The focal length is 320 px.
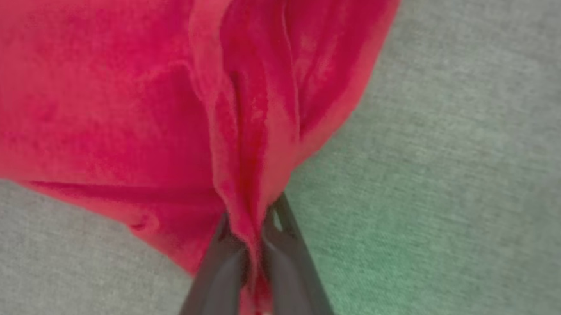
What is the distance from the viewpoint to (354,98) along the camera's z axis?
9.1cm

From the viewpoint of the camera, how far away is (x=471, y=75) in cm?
10.0

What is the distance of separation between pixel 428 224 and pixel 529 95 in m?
0.051

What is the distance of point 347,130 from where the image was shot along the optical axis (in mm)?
101

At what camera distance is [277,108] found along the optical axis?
8.7 centimetres

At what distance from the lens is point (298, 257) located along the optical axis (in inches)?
2.74

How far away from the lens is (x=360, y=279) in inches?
4.25

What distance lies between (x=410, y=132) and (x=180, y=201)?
75 mm

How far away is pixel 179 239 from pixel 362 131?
67mm

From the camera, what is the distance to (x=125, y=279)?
0.110 metres

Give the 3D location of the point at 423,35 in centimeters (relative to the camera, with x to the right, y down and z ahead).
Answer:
(4.4, -3.8, 9.9)

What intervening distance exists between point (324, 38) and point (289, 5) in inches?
0.55

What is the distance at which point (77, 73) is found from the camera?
0.092 m

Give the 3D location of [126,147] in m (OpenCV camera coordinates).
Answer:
(-0.048, -0.003, 0.094)
